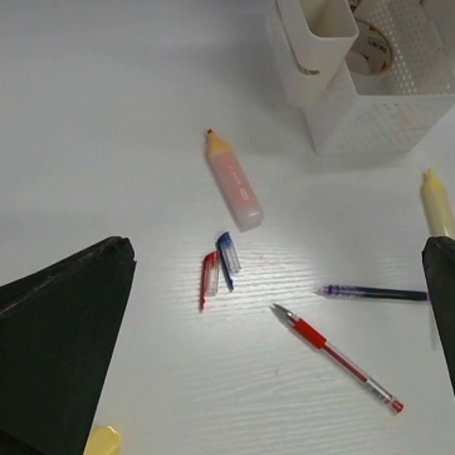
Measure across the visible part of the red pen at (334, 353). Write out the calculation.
Physical size ≈ 13.7 cm
Edge pixels: (273, 304), (403, 409)
Apparent size = √((403 - 273)² + (409 - 304)²) = 167 px
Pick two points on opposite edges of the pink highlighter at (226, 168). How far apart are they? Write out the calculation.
Physical size ≈ 10.3 cm
Edge pixels: (207, 130), (254, 226)
Apparent size = √((254 - 207)² + (226 - 130)²) = 107 px
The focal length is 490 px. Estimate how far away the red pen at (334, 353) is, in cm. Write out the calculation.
Distance from the camera = focal length × physical size / apparent size = 490 × 13.7 / 167 = 40.2 cm
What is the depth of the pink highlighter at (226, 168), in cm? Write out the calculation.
Distance from the camera = focal length × physical size / apparent size = 490 × 10.3 / 107 = 47.2 cm
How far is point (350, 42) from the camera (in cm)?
40.0
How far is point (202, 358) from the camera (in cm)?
37.6
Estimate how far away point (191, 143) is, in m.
0.461
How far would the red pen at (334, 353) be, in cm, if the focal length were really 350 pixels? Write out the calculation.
Distance from the camera = focal length × physical size / apparent size = 350 × 13.7 / 167 = 28.7 cm
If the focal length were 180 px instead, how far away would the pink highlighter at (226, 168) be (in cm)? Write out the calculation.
Distance from the camera = focal length × physical size / apparent size = 180 × 10.3 / 107 = 17.3 cm
